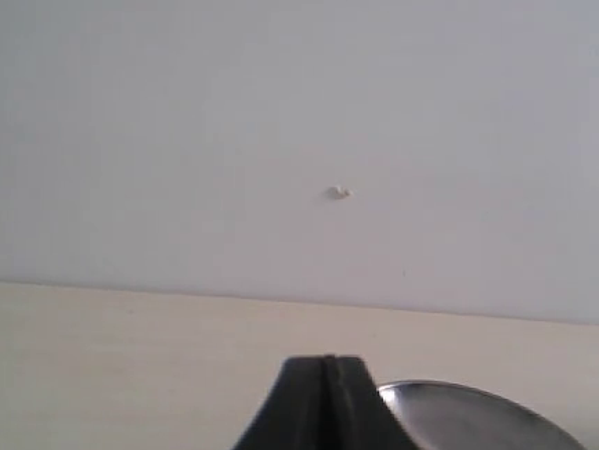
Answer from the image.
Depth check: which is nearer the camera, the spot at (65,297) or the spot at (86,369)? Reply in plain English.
Weighing the spot at (65,297) against the spot at (86,369) for camera distance, the nearer is the spot at (86,369).

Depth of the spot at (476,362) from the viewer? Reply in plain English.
The camera depth at the spot at (476,362) is 65.4cm.

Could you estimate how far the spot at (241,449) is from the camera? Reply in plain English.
From the viewpoint of this photo, the spot at (241,449) is 8.5cm away.

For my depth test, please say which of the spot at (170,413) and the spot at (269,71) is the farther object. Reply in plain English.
Between the spot at (170,413) and the spot at (269,71), the one lying at greater depth is the spot at (269,71).

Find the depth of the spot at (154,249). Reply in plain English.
The distance between the camera and the spot at (154,249) comes out to 68.5cm.

